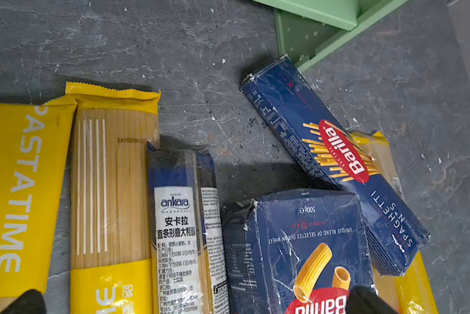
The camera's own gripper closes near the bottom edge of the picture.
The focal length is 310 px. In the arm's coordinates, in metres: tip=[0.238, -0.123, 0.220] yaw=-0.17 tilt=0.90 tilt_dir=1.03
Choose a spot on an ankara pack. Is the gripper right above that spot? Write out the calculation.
Ankara pack: at (181, 252)
Going straight down, the gripper lands at: (104, 277)
Error right in the picture ≈ 0.061 m
Error up in the picture ≈ 0.018 m
Picture right, in the arm's axes = (cos(yaw), sin(yaw)) = (cos(-0.17), sin(-0.17)) = (0.986, -0.169)
Picture up, in the arm's axes = (-sin(yaw), cos(yaw)) = (0.169, 0.986)
Move = error right × picture right + error up × picture up = 0.061 × (0.986, -0.169) + 0.018 × (0.169, 0.986) = (0.063, 0.007) m
Goal = tip + move = (0.238, -0.123) + (0.063, 0.007) = (0.301, -0.116) m
Distance to move = √(0.063² + 0.007²) = 0.063 m
Lined up (within 0.02 m)? 0.063 ≥ 0.02, so no
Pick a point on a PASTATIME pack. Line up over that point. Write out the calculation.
PASTATIME pack: at (112, 205)
Going straight down, the gripper lands at: (104, 277)
Error right in the picture ≈ 0.002 m
Error up in the picture ≈ 0.054 m
Picture right, in the arm's axes = (cos(yaw), sin(yaw)) = (cos(-0.17), sin(-0.17)) = (0.986, -0.169)
Picture up, in the arm's axes = (-sin(yaw), cos(yaw)) = (0.169, 0.986)
Move = error right × picture right + error up × picture up = 0.002 × (0.986, -0.169) + 0.054 × (0.169, 0.986) = (0.011, 0.053) m
Goal = tip + move = (0.238, -0.123) + (0.011, 0.053) = (0.249, -0.070) m
Distance to move = √(0.011² + 0.053²) = 0.054 m
Lined up to begin with (within 0.02 m)? 0.054 ≥ 0.02, so no
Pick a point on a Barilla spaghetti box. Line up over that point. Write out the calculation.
Barilla spaghetti box: at (333, 162)
Going straight down, the gripper lands at: (104, 277)
Error right in the picture ≈ 0.243 m
Error up in the picture ≈ 0.109 m
Picture right, in the arm's axes = (cos(yaw), sin(yaw)) = (cos(-0.17), sin(-0.17)) = (0.986, -0.169)
Picture up, in the arm's axes = (-sin(yaw), cos(yaw)) = (0.169, 0.986)
Move = error right × picture right + error up × picture up = 0.243 × (0.986, -0.169) + 0.109 × (0.169, 0.986) = (0.258, 0.066) m
Goal = tip + move = (0.238, -0.123) + (0.258, 0.066) = (0.496, -0.057) m
Distance to move = √(0.258² + 0.066²) = 0.266 m
Lined up to begin with (within 0.02 m)? 0.266 ≥ 0.02, so no
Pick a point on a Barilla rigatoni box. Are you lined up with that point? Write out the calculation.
Barilla rigatoni box: at (313, 300)
Going straight down, the gripper lands at: (104, 277)
Error right in the picture ≈ 0.185 m
Error up in the picture ≈ -0.022 m
Picture right, in the arm's axes = (cos(yaw), sin(yaw)) = (cos(-0.17), sin(-0.17)) = (0.986, -0.169)
Picture up, in the arm's axes = (-sin(yaw), cos(yaw)) = (0.169, 0.986)
Move = error right × picture right + error up × picture up = 0.185 × (0.986, -0.169) + (-0.022) × (0.169, 0.986) = (0.179, -0.053) m
Goal = tip + move = (0.238, -0.123) + (0.179, -0.053) = (0.417, -0.176) m
Distance to move = √(0.179² + (-0.053)²) = 0.187 m
Lined up (within 0.02 m)? 0.187 ≥ 0.02, so no
